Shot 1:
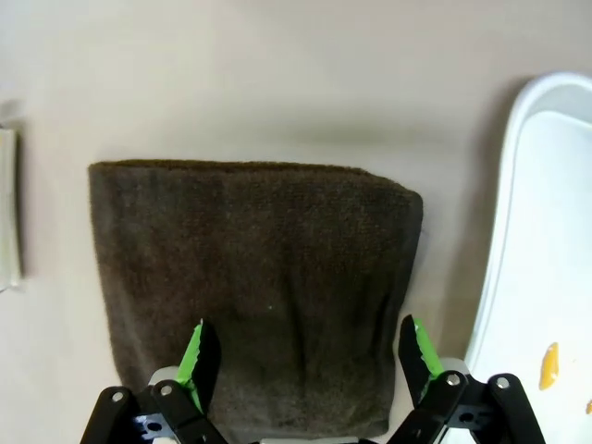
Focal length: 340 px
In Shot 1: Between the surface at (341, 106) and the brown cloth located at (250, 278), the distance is 3.7 in.
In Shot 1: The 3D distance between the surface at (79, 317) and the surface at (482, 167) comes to 10.2 in.
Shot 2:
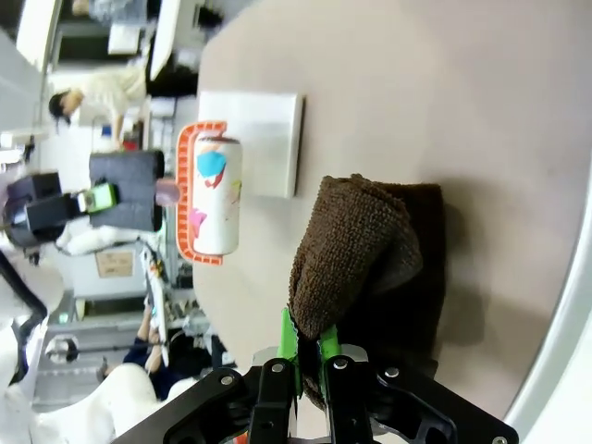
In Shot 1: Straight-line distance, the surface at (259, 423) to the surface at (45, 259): 6.9 in.
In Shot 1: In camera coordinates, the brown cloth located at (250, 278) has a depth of 6.4 in.
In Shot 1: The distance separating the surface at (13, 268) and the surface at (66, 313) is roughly 2.0 in.
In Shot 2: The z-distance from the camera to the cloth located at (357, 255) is 4.9 in.
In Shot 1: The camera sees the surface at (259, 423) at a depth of 6.9 in.
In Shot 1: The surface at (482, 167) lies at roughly 6.0 in from the camera.
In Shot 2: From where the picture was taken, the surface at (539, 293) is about 6.0 in away.
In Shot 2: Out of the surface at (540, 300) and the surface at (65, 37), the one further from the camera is the surface at (65, 37).
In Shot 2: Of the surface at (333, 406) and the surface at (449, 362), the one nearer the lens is the surface at (333, 406).
